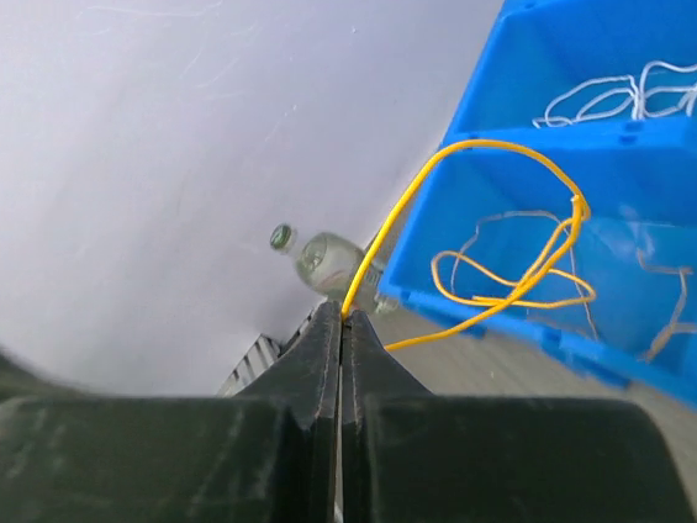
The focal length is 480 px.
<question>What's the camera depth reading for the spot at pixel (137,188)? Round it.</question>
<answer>The camera is 0.56 m from the spot at pixel (137,188).</answer>
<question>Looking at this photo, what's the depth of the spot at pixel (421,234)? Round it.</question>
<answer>About 0.43 m from the camera.</answer>
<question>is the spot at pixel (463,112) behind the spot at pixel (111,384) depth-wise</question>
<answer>No</answer>
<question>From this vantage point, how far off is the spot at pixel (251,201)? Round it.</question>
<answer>0.63 m from the camera.</answer>
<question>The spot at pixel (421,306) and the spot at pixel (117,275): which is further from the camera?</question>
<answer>the spot at pixel (117,275)</answer>
